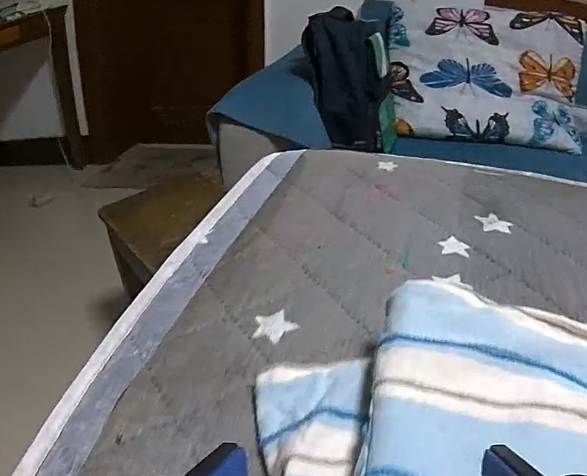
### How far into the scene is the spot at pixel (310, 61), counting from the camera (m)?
1.220

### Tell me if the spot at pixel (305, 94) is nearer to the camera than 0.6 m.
No

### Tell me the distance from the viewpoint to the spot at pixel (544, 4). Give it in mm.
1704

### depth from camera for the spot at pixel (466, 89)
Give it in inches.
57.8

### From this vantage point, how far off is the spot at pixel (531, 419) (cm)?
18.1

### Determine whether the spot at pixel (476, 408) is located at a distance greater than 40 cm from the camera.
No

